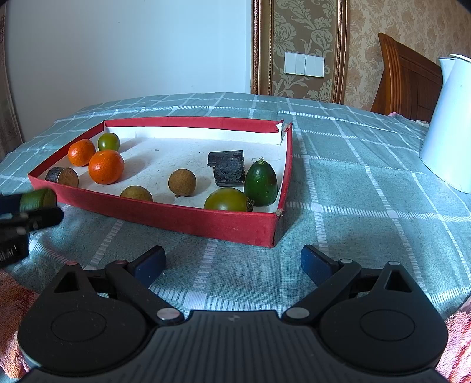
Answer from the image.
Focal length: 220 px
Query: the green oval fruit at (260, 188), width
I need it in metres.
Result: 0.028
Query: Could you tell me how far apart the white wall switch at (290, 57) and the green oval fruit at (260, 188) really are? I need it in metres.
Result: 0.775
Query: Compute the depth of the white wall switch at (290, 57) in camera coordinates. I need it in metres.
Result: 0.715
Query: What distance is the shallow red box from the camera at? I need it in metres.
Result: 0.319
